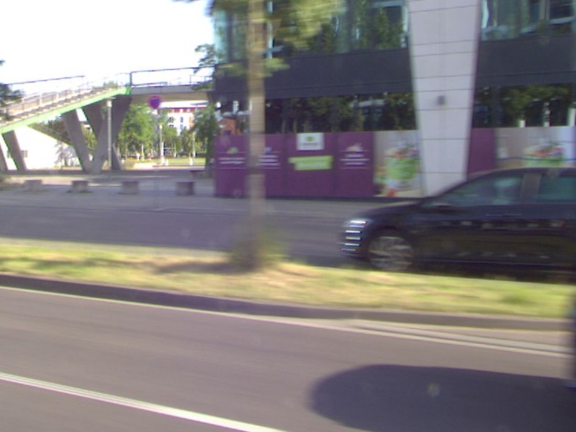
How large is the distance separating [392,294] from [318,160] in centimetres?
1470

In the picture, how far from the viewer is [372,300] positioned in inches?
315

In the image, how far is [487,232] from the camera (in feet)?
32.4

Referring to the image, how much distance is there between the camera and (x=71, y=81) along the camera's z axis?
176 ft

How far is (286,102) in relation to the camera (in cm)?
2302

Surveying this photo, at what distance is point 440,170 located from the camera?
839 inches

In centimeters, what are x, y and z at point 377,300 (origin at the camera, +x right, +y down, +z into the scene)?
(90, 83, 796)

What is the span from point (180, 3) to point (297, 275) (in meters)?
3.89

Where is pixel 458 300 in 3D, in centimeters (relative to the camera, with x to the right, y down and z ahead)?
(171, 82, 803)

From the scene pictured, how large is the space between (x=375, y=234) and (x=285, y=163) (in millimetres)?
12697

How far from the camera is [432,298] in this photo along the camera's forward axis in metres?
8.08

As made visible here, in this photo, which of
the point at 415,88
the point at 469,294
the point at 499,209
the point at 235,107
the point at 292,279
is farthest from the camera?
the point at 235,107

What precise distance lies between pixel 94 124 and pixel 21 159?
336 inches

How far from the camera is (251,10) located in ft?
29.7

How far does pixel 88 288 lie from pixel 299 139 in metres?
15.1

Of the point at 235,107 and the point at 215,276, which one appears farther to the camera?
the point at 235,107

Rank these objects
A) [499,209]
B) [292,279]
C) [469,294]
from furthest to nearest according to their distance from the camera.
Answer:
[499,209], [292,279], [469,294]

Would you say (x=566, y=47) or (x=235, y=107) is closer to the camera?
(x=566, y=47)

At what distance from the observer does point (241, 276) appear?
885 centimetres

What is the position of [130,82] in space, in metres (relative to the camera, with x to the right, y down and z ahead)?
(-11.81, -9.65, 53.39)

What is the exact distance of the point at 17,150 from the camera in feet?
216

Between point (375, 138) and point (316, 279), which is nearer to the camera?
point (316, 279)

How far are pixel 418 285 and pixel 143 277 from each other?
3280 millimetres
